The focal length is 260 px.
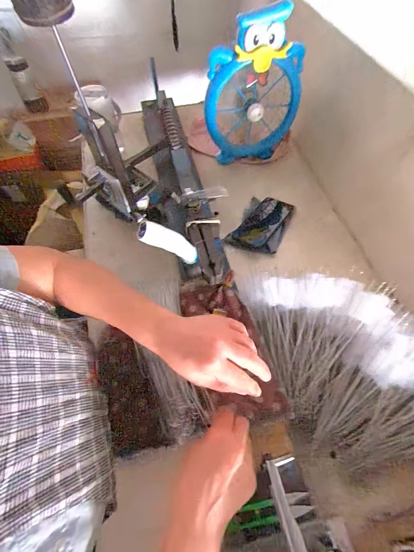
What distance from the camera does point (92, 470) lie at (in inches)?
10.52

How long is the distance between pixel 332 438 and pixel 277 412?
0.10 meters

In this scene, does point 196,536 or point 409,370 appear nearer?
point 196,536

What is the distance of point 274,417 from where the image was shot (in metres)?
0.39

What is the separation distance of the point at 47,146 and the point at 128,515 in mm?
1305

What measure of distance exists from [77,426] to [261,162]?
0.73 m

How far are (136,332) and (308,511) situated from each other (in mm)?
327

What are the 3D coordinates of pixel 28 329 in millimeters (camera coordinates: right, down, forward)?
(-177, 53, 260)

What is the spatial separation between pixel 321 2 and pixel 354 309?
1140 mm

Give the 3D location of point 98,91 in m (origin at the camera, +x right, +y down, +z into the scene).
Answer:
(-0.269, -0.459, 0.649)

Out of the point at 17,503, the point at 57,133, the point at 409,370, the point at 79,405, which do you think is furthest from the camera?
the point at 57,133

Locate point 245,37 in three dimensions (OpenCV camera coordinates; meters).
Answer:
(0.076, -0.468, 0.512)

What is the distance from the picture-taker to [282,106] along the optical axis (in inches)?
26.86

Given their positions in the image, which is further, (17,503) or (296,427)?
(296,427)

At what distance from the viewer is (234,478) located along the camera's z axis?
0.865 ft

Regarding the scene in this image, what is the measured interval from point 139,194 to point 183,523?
0.51m

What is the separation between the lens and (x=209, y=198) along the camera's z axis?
1.505 feet

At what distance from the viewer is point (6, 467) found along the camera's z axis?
199 millimetres

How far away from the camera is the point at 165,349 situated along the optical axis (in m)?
0.31

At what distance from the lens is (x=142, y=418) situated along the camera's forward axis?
1.350 feet

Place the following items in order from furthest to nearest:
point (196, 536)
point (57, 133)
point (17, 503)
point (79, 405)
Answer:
1. point (57, 133)
2. point (79, 405)
3. point (196, 536)
4. point (17, 503)

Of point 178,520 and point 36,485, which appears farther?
point 178,520

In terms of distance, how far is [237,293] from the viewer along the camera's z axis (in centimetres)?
46.9
